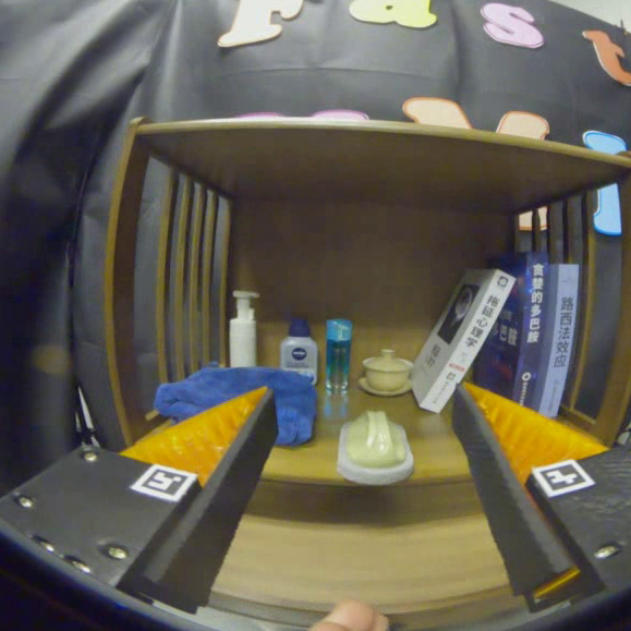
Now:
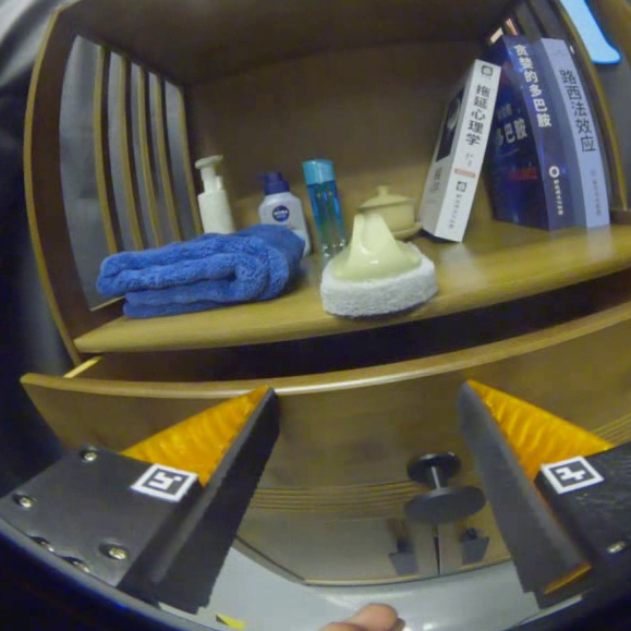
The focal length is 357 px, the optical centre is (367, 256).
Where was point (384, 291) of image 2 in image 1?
[379, 475]
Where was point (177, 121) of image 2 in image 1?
[222, 235]
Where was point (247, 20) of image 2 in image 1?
[314, 177]
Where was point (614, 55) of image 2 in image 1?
[619, 230]
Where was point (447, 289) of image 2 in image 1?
[421, 471]
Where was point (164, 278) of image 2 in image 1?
hidden
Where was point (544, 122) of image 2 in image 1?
[532, 338]
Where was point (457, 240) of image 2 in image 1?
[436, 411]
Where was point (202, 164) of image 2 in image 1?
[240, 295]
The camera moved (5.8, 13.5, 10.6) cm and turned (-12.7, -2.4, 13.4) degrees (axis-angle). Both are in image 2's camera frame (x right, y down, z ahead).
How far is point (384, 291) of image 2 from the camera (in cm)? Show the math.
In image 1: (379, 475)
Lens distortion: too large to triangulate
Depth: about 20.1 cm
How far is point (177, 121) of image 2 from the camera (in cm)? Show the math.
In image 1: (222, 235)
Lens distortion: too large to triangulate
Depth: about 46.9 cm
